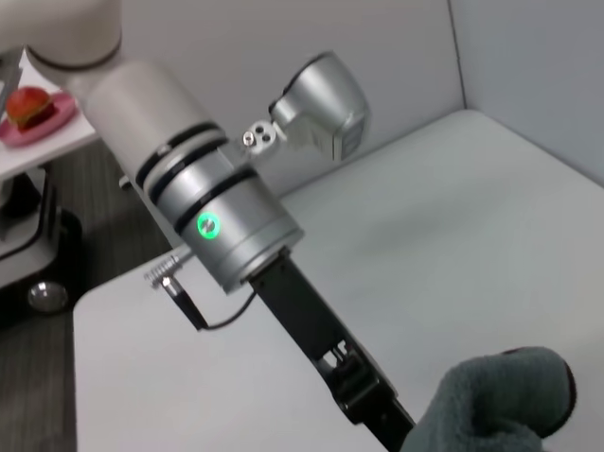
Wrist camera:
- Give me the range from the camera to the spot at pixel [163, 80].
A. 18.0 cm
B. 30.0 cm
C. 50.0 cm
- B
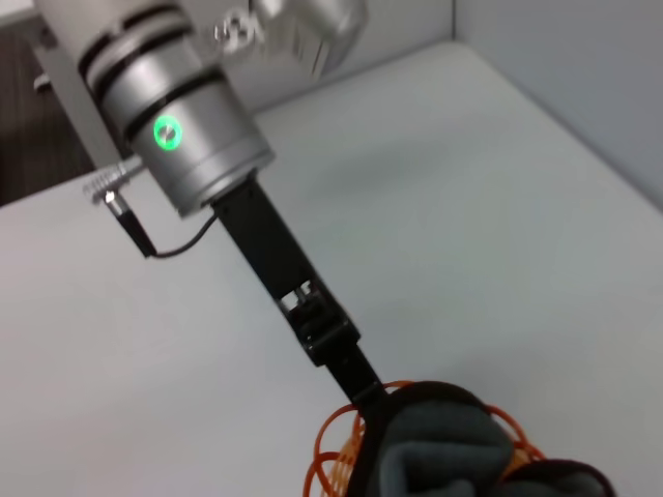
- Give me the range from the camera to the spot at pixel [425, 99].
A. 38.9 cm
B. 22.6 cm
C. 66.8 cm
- C
